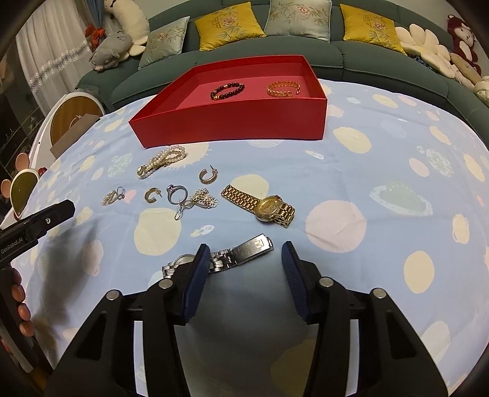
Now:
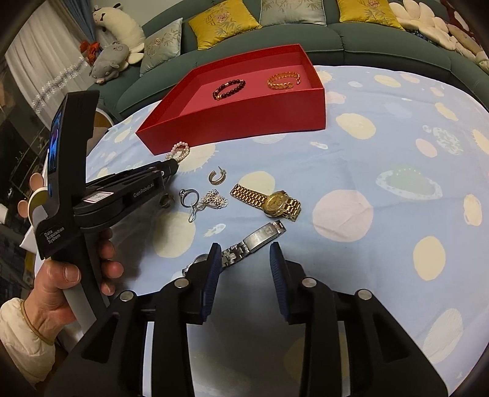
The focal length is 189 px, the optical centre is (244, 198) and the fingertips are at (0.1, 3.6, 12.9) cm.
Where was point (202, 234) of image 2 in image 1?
[188, 234]
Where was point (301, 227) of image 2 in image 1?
[293, 234]
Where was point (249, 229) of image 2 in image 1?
[239, 232]
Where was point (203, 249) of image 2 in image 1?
[187, 249]
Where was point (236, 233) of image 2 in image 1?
[225, 236]
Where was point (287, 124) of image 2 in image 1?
[284, 131]
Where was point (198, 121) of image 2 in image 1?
[194, 118]
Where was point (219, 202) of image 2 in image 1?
[208, 201]
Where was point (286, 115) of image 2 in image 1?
[284, 122]
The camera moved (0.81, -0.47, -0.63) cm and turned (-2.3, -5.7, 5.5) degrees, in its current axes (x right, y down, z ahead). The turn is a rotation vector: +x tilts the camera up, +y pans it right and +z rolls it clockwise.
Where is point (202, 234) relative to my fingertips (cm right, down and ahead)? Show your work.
Same point in image 1: (188, 234)
Lens distortion: small
Corrected for the turn = (188, 234) rotated by (2.3, 5.7, -5.5) degrees = (211, 230)
Shift in x = 211 - 202 = 9 px, too small to triangulate
Depth by eye: about 15.6 cm
Right of the camera: about -3.6 cm
Down from the camera: about 3.1 cm
Offset = (right, down, depth) - fingertips = (-3.6, 3.1, 15.6) - (0.1, 3.6, 12.9) = (-3.7, -0.5, 2.7) cm
Is that point where the fingertips would close? no
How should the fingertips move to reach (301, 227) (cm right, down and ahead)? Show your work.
Same point in image 1: (293, 234)
Lens distortion: small
Corrected for the turn = (293, 234) rotated by (2.3, 5.7, -5.5) degrees = (316, 221)
Shift in x = 316 - 301 = 15 px
Pixels from centre = 316 - 244 = 72 px
Depth = (focal length * move right - pixels from centre * move ahead) / shift = (189 * 0.81 - 72 * (-0.63)) / 15 = (153.09 - (-45.36)) / 15 = 198.45 / 15 = 13.2 cm
Right of the camera = (x - centre x) * depth / focal length = (301 - 244) * 13.2 / 189 = 4.0 cm
Down from the camera = (y - centre y) * depth / focal length = (227 - 198) * 13.2 / 189 = 2.0 cm
Offset = (right, down, depth) - fingertips = (4.0, 2.0, 13.2) - (0.1, 3.6, 12.9) = (3.9, -1.6, 0.3) cm
Is that point where the fingertips would close? maybe
